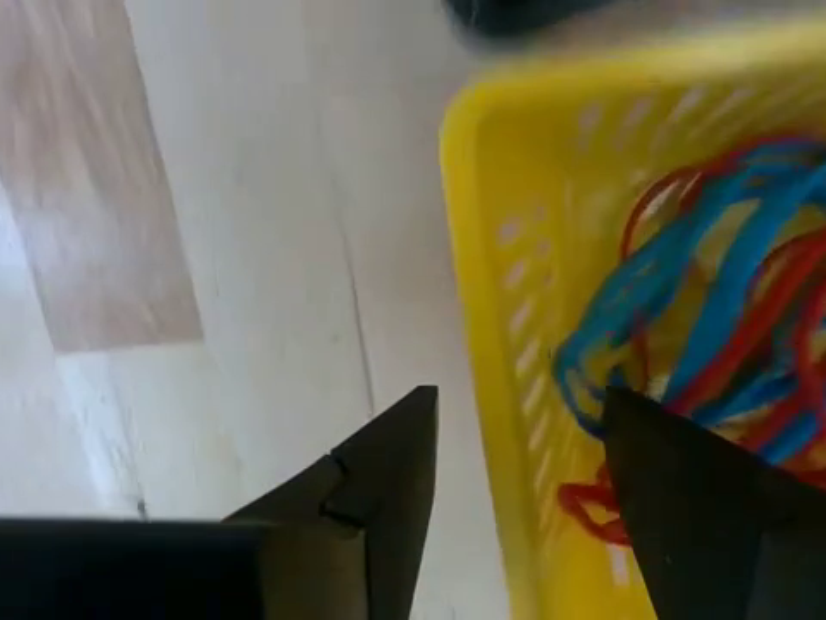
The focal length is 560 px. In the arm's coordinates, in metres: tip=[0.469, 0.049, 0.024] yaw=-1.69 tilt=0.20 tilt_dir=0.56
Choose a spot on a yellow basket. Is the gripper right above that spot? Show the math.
Yellow basket: pixel (503, 345)
Where the gripper would land: (525, 408)
Offset right in the image: about -0.003 m
Offset up in the image: about 0.019 m
Image right, in the arm's axes = (cos(yaw), sin(yaw)) = (cos(-1.69), sin(-1.69)) = (-0.119, -0.993)
Image up, in the arm's axes = (-sin(yaw), cos(yaw)) = (0.993, -0.119)
Move = offset right * image right + offset up * image up = -0.003 * (-0.119, -0.993) + 0.019 * (0.993, -0.119) = (0.019, 0.001) m
Goal = tip + move = (0.469, 0.049) + (0.019, 0.001) = (0.488, 0.050) m
Distance to move = sqrt(0.019^2 + 0.001^2) = 0.019 m
Lined up (within 0.02 m)? 0.019 < 0.02, so yes
